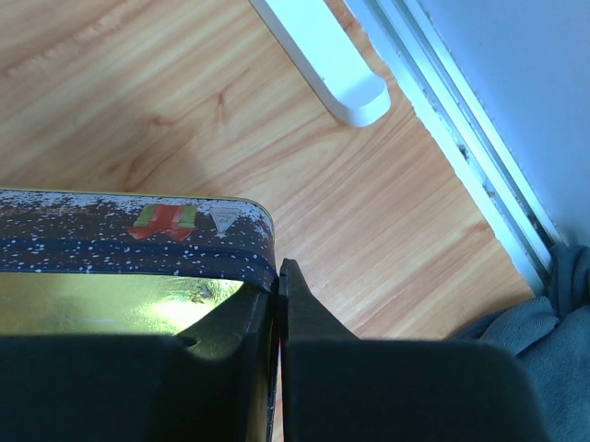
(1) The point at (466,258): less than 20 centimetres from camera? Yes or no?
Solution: no
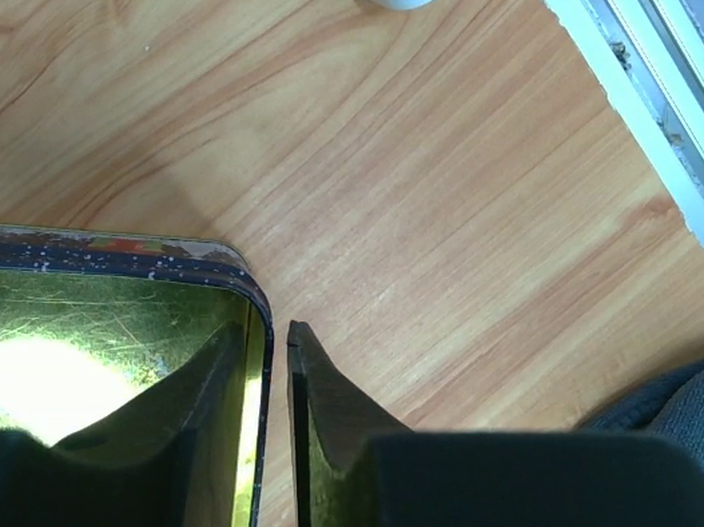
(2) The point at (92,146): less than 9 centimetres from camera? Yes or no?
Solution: no
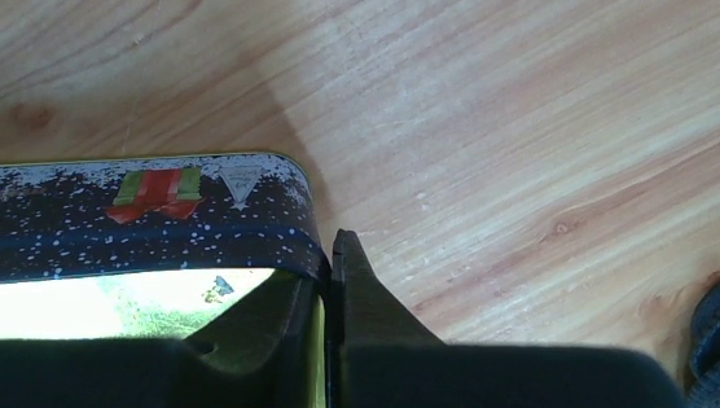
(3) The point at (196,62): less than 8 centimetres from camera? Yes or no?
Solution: no
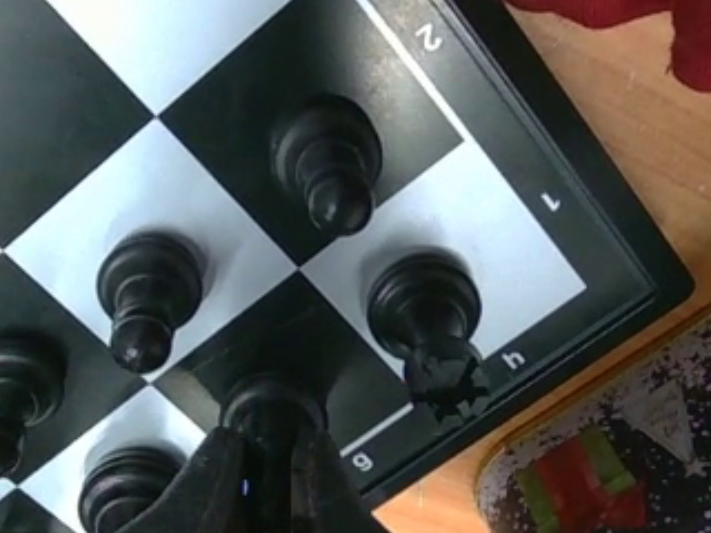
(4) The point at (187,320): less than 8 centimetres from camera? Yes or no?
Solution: no
